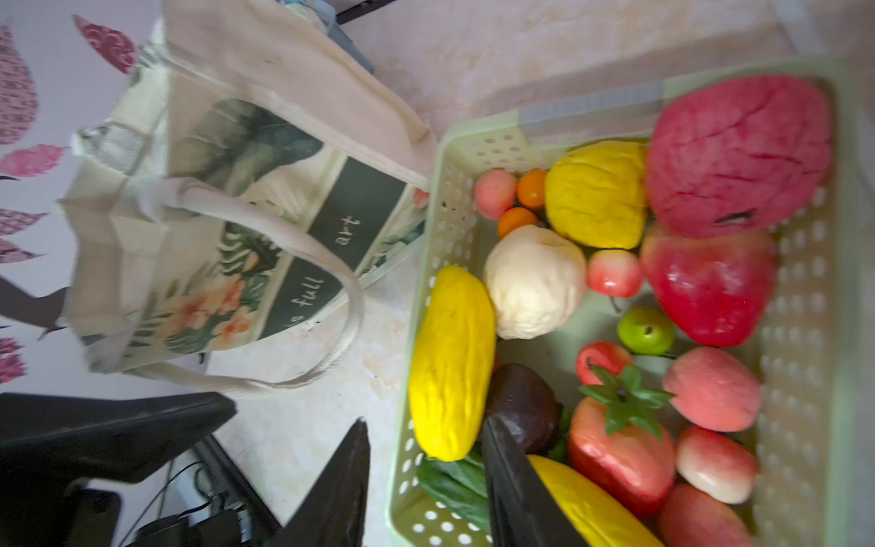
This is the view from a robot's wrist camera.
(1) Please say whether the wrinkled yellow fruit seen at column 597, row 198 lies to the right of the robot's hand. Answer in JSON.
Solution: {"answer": true}
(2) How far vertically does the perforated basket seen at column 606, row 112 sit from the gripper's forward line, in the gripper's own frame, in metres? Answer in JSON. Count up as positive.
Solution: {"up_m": 0.078}
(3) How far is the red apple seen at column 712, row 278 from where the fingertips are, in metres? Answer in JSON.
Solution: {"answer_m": 0.180}
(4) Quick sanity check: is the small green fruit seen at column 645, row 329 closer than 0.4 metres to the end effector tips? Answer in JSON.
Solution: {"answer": true}
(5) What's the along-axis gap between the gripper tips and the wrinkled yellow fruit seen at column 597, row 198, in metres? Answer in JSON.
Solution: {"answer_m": 0.127}
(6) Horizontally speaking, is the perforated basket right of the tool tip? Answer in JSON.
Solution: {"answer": true}
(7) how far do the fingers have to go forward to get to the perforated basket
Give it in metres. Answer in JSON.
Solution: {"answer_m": 0.137}
